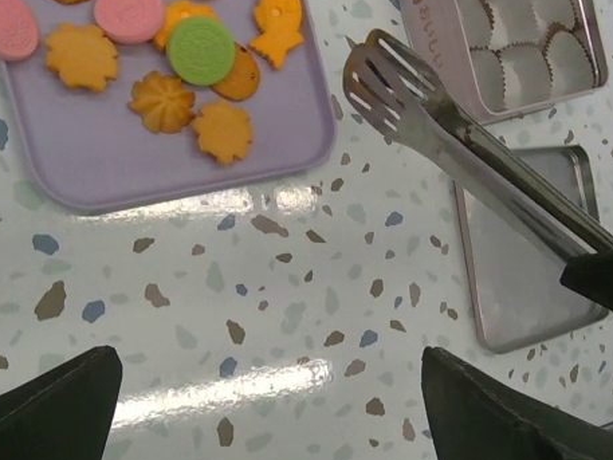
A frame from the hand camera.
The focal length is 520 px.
**Question:** Suppose someone pokes the lilac tray at column 93, row 156 so it slides right in the picture; does it go toward the centre or away from the centre of the frame?
**Answer:** toward the centre

**Question:** Should the camera swing left or right to carry the lilac tray at column 93, row 156 away from the centre of the view?
**Answer:** right

